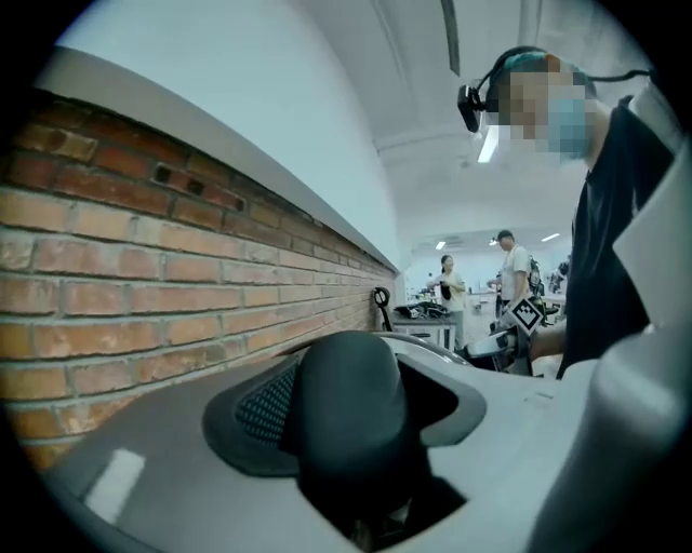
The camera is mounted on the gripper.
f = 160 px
### When you look at this picture and think about how far things are from the camera, which would you say is nearer, pixel x=367, y=217 or pixel x=401, y=226?
Pixel x=367, y=217.

### Calculate the distance from pixel x=367, y=217 to pixel x=401, y=226. Answer in centimeters. A rough figure will do.
235 cm.

### In this photo, does pixel x=415, y=261 lie less than 200 cm from the point the shot was taken from? (Y/N)
N.

### Depth to pixel x=321, y=205, please. Answer in centimeters. A rough figure will do.
51 cm.

